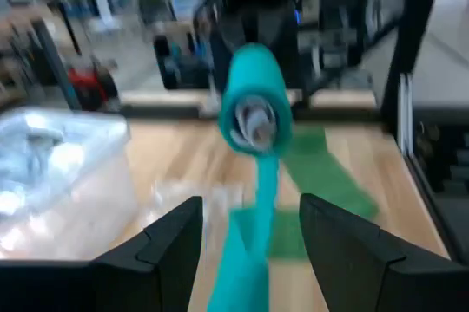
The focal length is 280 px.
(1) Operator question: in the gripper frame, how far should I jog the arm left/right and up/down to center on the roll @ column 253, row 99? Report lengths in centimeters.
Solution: right: 0.2 centimeters / up: 3.9 centimeters
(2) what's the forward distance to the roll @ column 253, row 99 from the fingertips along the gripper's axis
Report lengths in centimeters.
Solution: 1.6 centimeters
